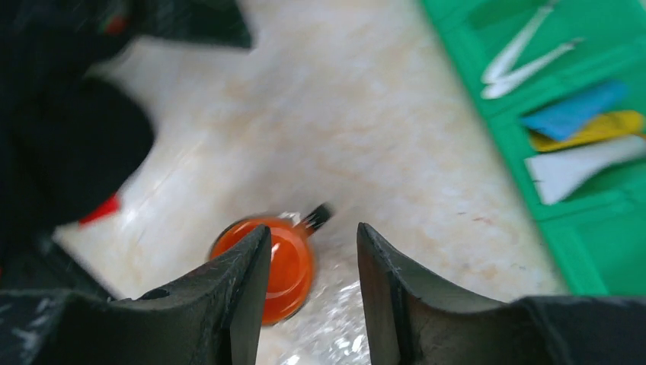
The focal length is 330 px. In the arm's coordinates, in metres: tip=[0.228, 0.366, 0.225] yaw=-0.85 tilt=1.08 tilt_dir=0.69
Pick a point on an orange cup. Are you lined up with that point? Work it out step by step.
Orange cup: at (292, 258)
Going straight down, the gripper lands at: (308, 240)
Error right in the image ≈ -0.013 m
Error up in the image ≈ -0.014 m
Image right, in the arm's axes = (cos(yaw), sin(yaw)) = (cos(-0.85), sin(-0.85)) = (0.660, -0.751)
Image up, in the arm's axes = (-sin(yaw), cos(yaw)) = (0.751, 0.660)
Move = error right · image right + error up · image up = -0.013 · (0.660, -0.751) + (-0.014) · (0.751, 0.660) = (-0.019, 0.001) m
Goal = tip + move = (0.228, 0.366) + (-0.019, 0.001) = (0.209, 0.367) m
Distance to move = √((-0.019)² + 0.001²) = 0.019 m
Lined up (within 0.02 m)? 0.019 < 0.02, so yes
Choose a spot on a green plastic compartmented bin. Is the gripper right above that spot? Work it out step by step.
Green plastic compartmented bin: at (611, 252)
Going straight down, the gripper lands at: (308, 240)
Error right in the image ≈ 0.344 m
Error up in the image ≈ -0.010 m
Image right, in the arm's axes = (cos(yaw), sin(yaw)) = (cos(-0.85), sin(-0.85)) = (0.660, -0.751)
Image up, in the arm's axes = (-sin(yaw), cos(yaw)) = (0.751, 0.660)
Move = error right · image right + error up · image up = 0.344 · (0.660, -0.751) + (-0.010) · (0.751, 0.660) = (0.220, -0.265) m
Goal = tip + move = (0.228, 0.366) + (0.220, -0.265) = (0.448, 0.101) m
Distance to move = √(0.220² + (-0.265)²) = 0.344 m
Lined up (within 0.02 m)? 0.344 ≥ 0.02, so no
